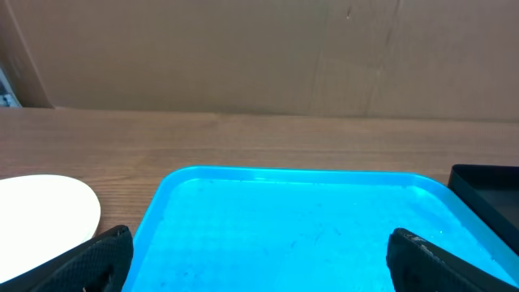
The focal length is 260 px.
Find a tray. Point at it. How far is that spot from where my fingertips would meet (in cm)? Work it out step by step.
Where the fingertips would meet: at (258, 239), depth ~ 9.5 cm
Tray: at (249, 229), depth ~ 30.8 cm
Forward = object depth - fingertip depth = 30.8 - 9.5 = 21.3 cm
Right of the fingertips ~ -1.3 cm
Down from the fingertips ~ 6.4 cm
Distance = sqrt(forward**2 + right**2 + down**2) = sqrt(21.3**2 + (-1.3)**2 + 6.4**2) = 22.3 cm
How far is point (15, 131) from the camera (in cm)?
48.4
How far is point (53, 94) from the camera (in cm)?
61.2
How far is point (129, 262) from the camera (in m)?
0.094
